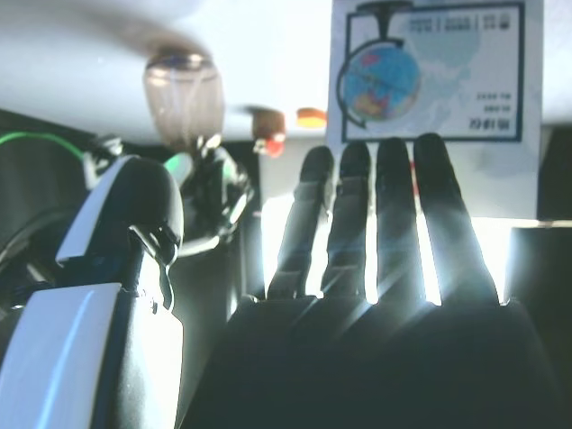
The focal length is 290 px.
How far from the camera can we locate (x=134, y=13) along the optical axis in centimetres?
25.6

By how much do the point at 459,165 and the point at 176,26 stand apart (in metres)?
0.283

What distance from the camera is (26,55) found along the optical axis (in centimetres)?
34.3

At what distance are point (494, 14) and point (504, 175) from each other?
11.5cm

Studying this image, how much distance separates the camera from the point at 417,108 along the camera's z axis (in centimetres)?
19.9

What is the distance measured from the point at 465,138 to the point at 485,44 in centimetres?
6.9

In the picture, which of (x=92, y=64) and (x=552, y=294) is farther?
(x=552, y=294)

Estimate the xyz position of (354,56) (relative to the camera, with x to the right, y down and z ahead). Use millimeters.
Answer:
(52, -121, 212)

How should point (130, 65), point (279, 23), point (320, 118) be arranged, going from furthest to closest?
point (320, 118), point (130, 65), point (279, 23)

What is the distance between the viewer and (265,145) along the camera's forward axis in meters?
0.546

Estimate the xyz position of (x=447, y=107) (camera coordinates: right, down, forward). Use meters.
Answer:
(0.115, -0.076, 0.194)

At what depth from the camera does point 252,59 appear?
335mm

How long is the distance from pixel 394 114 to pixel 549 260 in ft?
2.166

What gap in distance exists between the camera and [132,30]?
0.926 ft

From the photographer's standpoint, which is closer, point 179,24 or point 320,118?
point 179,24

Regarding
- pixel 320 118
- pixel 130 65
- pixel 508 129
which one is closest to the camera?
pixel 508 129

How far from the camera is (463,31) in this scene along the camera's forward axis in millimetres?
191

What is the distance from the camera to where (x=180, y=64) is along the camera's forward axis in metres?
0.325

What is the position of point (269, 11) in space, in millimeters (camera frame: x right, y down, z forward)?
(-14, -177, 245)

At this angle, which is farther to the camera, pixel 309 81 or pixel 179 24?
pixel 309 81

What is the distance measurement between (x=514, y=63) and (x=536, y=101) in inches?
1.21

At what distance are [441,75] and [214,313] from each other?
2.626ft

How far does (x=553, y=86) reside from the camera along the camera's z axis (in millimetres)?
351
